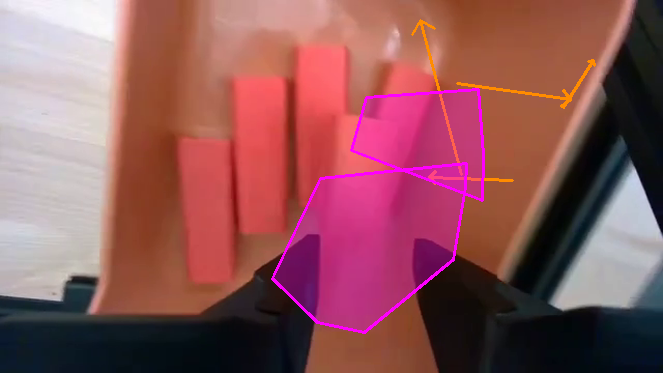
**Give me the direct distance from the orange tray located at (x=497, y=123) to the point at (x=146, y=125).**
approx 13.1 cm

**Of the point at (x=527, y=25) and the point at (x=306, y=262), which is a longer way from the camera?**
Farther: the point at (x=527, y=25)

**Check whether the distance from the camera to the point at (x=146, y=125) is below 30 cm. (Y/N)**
Y

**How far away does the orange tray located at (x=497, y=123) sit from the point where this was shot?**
Somewhere near 12.4 cm.

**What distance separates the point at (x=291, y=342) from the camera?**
6.3 cm from the camera.

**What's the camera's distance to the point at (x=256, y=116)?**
Estimated at 13.9 cm.

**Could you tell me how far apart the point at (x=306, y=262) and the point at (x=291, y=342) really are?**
My estimate is 2.1 cm.

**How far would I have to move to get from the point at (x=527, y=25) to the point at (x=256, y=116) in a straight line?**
They're about 10.6 cm apart.

